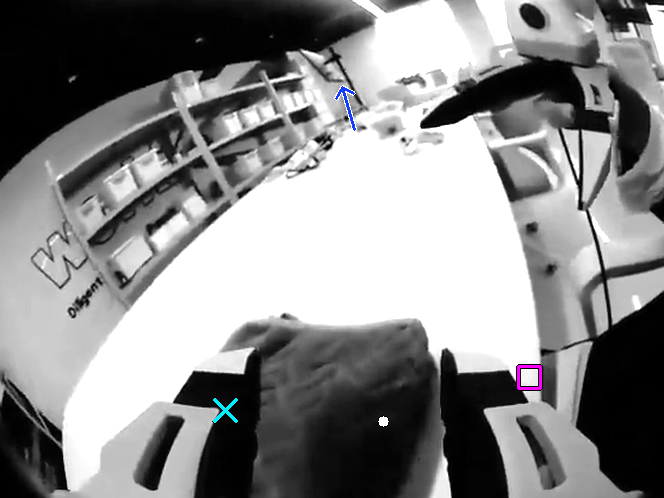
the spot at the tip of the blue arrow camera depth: 1769 millimeters
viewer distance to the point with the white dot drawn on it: 114 millimeters
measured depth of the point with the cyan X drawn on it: 67 millimeters
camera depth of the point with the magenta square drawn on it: 117 millimeters
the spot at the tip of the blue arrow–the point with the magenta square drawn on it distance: 2175 millimeters
